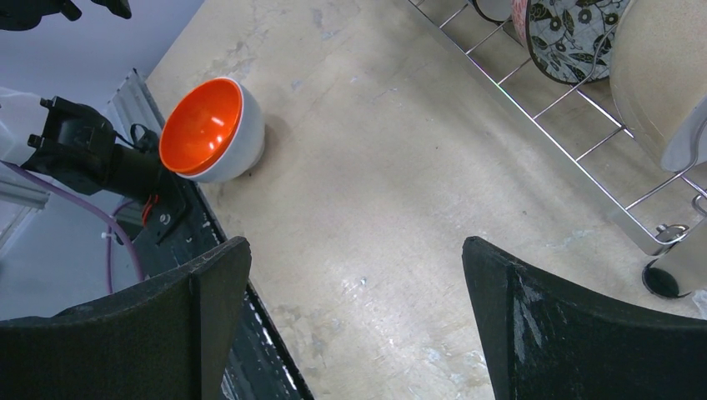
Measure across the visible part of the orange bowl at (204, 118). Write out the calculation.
Real size ≈ 11.5 cm
Edge pixels: (172, 170), (232, 80)
Size in pixels = √((232 - 172)² + (170 - 80)²) = 108 px
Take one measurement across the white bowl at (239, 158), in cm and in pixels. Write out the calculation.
Real size ≈ 9.6 cm
Edge pixels: (209, 182), (256, 102)
Size in pixels = √((256 - 209)² + (182 - 102)²) = 93 px
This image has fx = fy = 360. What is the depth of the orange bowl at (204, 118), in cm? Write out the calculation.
Depth = focal length · real size / size in pixels = 360 · 11.5 / 108 = 38.3 cm
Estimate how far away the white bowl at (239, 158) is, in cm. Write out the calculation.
Depth = focal length · real size / size in pixels = 360 · 9.6 / 93 = 37.2 cm
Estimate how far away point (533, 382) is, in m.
0.09
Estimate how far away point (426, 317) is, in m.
0.27
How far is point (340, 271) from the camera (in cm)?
32.3
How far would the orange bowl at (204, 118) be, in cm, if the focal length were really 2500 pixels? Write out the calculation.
Depth = focal length · real size / size in pixels = 2500 · 11.5 / 108 = 266.2 cm
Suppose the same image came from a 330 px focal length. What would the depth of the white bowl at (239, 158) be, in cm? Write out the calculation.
Depth = focal length · real size / size in pixels = 330 · 9.6 / 93 = 34.1 cm
